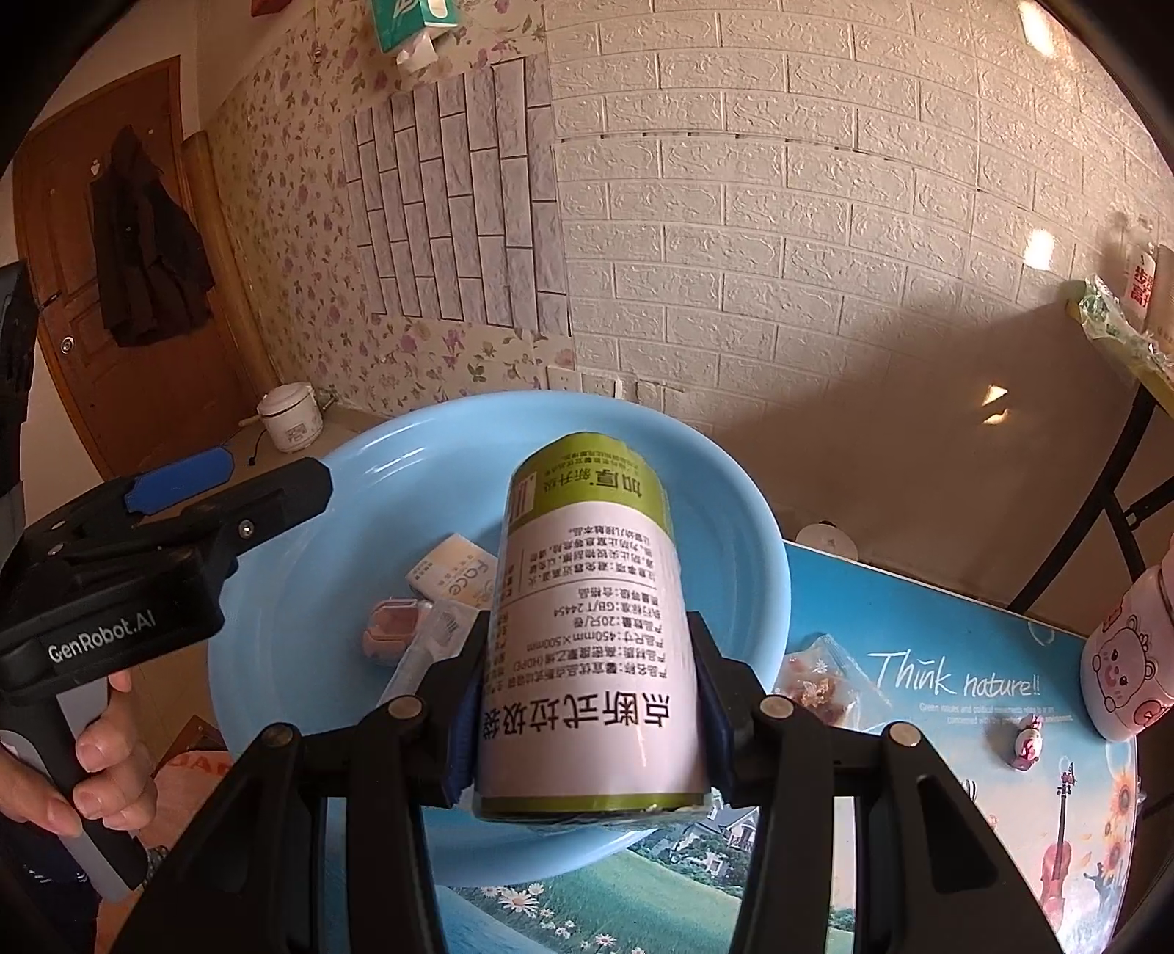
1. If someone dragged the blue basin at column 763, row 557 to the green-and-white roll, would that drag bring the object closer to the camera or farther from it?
Closer.
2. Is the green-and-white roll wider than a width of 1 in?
Yes.
